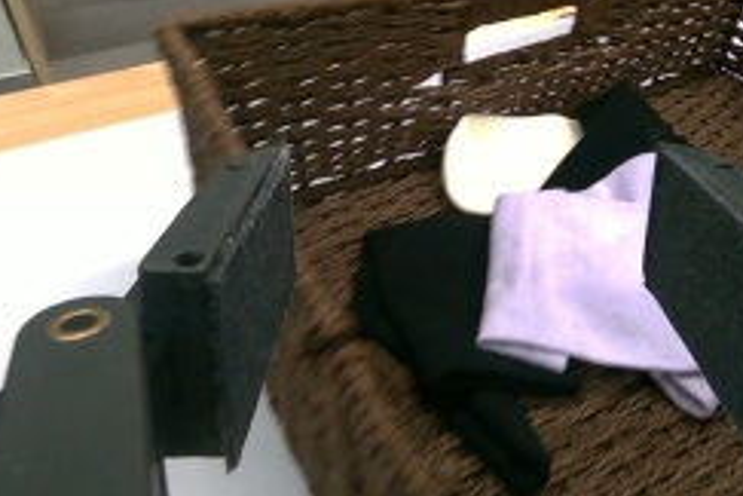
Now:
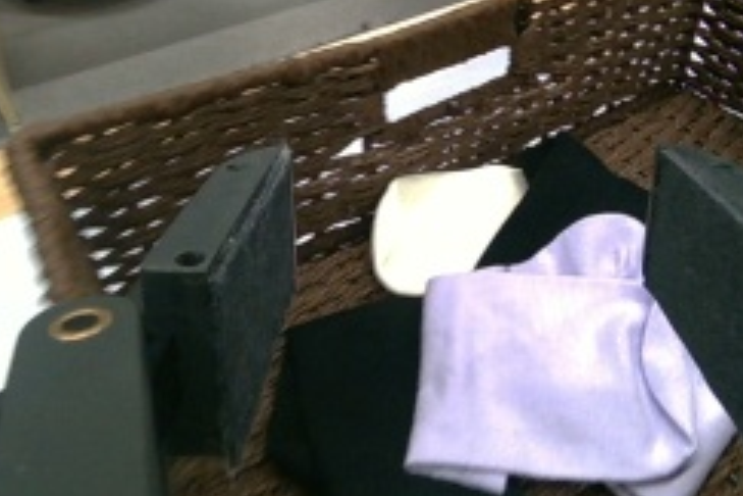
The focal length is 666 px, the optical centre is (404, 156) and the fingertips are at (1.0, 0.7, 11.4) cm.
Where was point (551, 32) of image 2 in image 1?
out of view
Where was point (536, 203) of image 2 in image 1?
[594, 143]
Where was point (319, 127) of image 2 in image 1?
[407, 56]
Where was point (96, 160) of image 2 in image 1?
[222, 55]
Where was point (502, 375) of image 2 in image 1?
[564, 276]
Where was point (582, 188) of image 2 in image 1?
[636, 131]
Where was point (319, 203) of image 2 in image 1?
[397, 129]
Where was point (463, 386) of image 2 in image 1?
[529, 281]
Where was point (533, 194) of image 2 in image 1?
[590, 137]
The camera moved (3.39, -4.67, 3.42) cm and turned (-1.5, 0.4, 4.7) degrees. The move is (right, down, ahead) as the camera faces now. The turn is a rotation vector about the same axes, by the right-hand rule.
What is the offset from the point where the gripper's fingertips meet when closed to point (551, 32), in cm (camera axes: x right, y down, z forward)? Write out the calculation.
In image 1: out of view, so can't triangulate
Estimated depth ≈ 35.5 cm
Right of the camera = (x − centre x) × depth ÷ focal length = (551 − 404) × 35.5 ÷ 666 = 7.8 cm
Down from the camera = (y − centre y) × depth ÷ focal length = (32 − 156) × 35.5 ÷ 666 = -6.6 cm
Offset = (right, down, depth) − fingertips = (7.8, -6.6, 35.5) − (1.0, 0.7, 11.4) = (6.8, -7.3, 24.1) cm
Would closing now pinch that exact spot? no
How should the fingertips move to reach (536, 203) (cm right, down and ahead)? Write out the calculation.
In image 1: (594, 143)
Lens distortion: small
With the camera's turn undone = (594, 143) rotated by (1.5, -0.4, -4.7) degrees = (587, 110)
Parallax in y = 110 − 203 = -93 px
Pixels from centre = 110 − 156 = -46 px
Depth = (focal length × move down − pixels from centre × move ahead) ÷ parallax = (666 × (-4.67) − (-46) × 3.42) ÷ (-93) = (-3110.22 − (-157.32)) ÷ (-93) = -2952.9 ÷ (-93) = 31.8 cm
Right of the camera = (x − centre x) × depth ÷ focal length = (536 − 404) × 31.8 ÷ 666 = 6.3 cm
Down from the camera = (y − centre y) × depth ÷ focal length = (203 − 156) × 31.8 ÷ 666 = 2.2 cm
Offset = (right, down, depth) − fingertips = (6.3, 2.2, 31.8) − (1.0, 0.7, 11.4) = (5.3, 1.5, 20.4) cm
Would closing now pinch that exact spot? no
